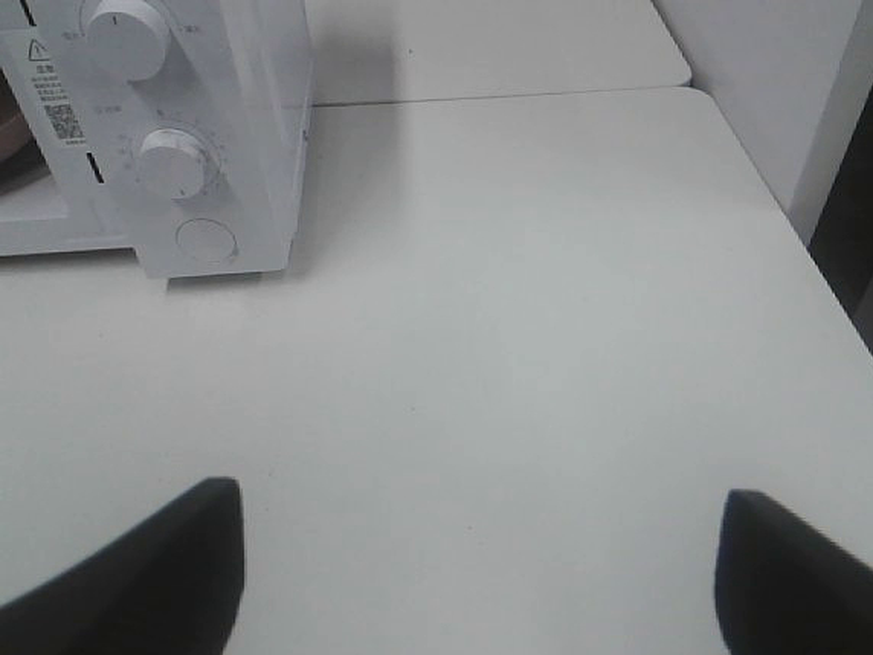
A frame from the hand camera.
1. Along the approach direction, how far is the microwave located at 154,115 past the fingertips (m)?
0.341
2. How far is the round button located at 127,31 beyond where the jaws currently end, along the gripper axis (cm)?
30.6
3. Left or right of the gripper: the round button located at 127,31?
left
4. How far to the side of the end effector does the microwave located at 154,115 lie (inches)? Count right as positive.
-6.9
